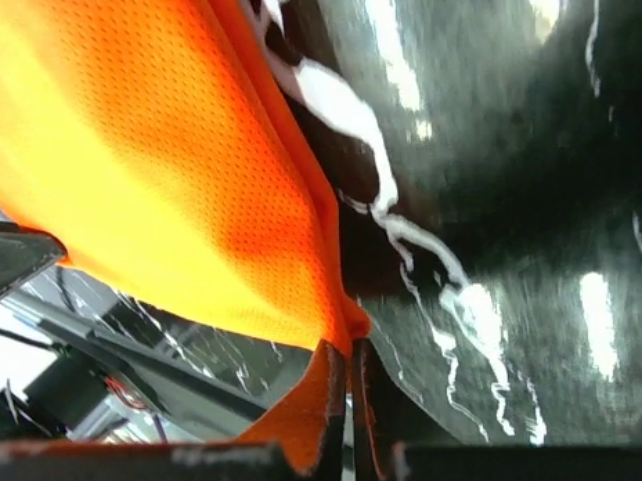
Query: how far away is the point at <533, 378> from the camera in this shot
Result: 0.128 meters.
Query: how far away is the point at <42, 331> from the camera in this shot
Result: 0.620 meters.
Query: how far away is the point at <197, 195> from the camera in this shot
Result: 0.135 meters.
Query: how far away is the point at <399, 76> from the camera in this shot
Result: 0.094 meters.
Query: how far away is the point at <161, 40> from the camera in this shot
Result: 0.111 meters.
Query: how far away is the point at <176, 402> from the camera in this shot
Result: 0.459 meters.
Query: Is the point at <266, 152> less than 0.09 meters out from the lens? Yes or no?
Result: No.
